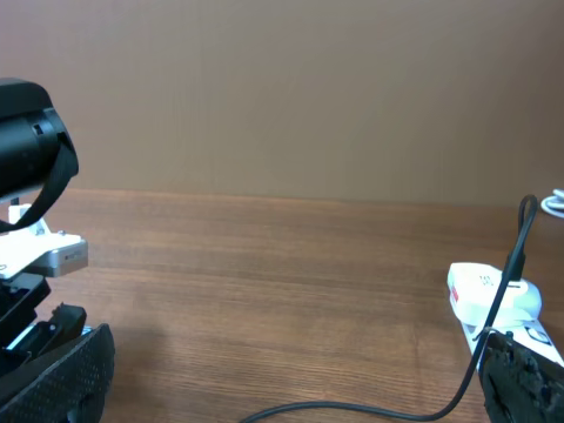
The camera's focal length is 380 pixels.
Find the real distance, not the image one, between the surface at 183,31 and the surface at 118,249. I need it in inches. Leave out the unit. -> 12.9
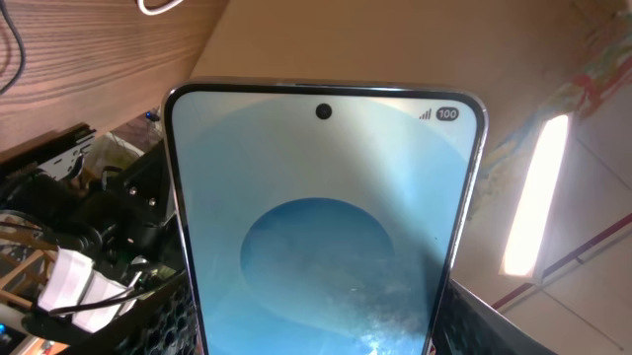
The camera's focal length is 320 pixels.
Find the real distance, not the image one, between the surface at 478,273 and the surface at 319,257. I need it in inches. Leave out the unit. -> 111.0
